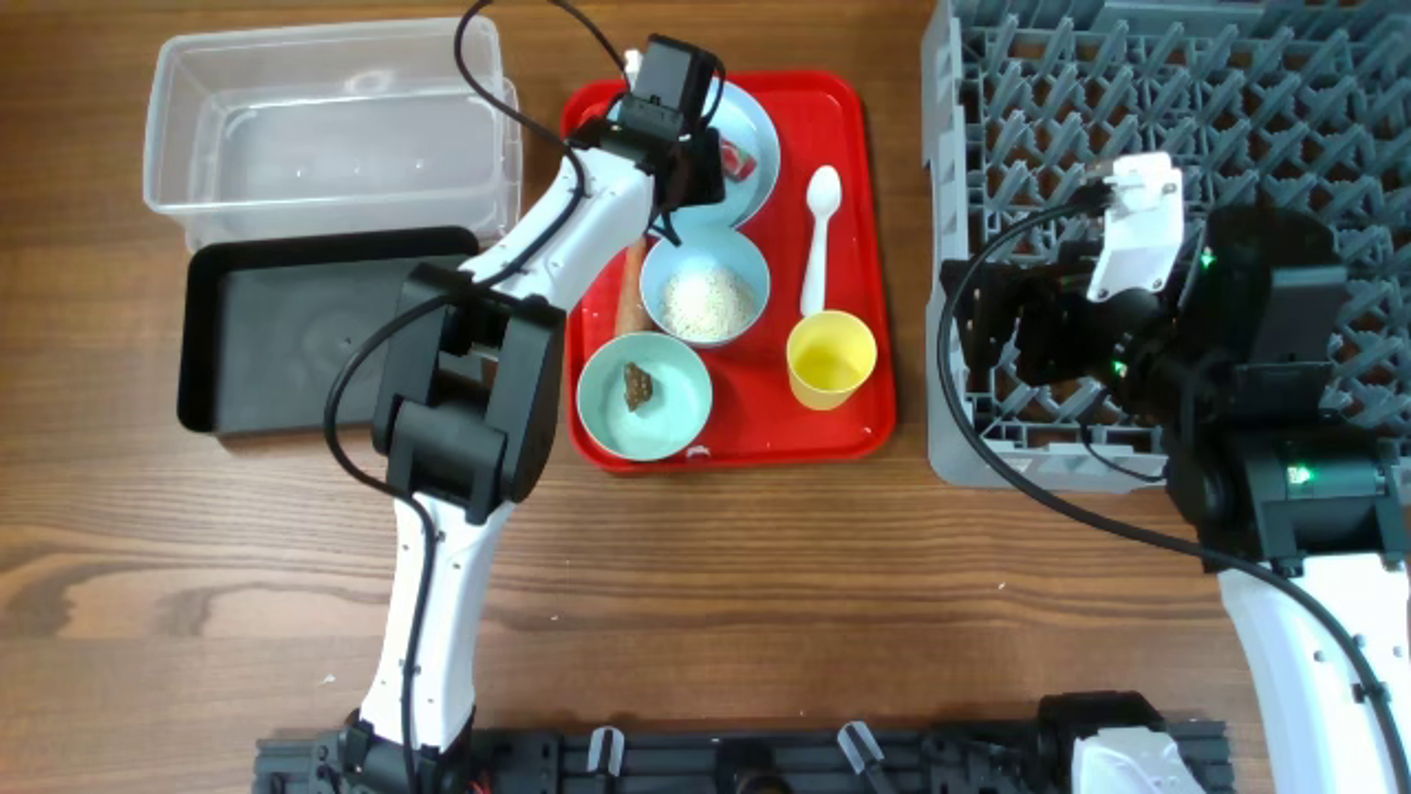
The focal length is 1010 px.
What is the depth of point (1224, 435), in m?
0.460
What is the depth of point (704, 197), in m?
0.893
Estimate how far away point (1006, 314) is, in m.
0.584
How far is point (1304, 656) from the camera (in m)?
0.426
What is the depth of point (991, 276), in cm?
57.6
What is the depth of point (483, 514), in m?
0.583
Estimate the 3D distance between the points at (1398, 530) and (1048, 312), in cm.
20.0
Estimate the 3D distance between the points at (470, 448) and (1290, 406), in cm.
42.5
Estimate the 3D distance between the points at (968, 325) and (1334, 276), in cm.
21.2
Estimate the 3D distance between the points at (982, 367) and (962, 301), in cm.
5.0
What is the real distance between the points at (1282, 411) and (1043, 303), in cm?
13.4
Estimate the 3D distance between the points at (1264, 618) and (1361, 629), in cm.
3.6
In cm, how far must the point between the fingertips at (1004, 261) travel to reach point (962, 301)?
5.9
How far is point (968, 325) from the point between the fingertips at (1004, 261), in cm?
7.5
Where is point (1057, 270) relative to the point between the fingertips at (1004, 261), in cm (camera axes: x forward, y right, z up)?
-8.9, 0.4, -1.7
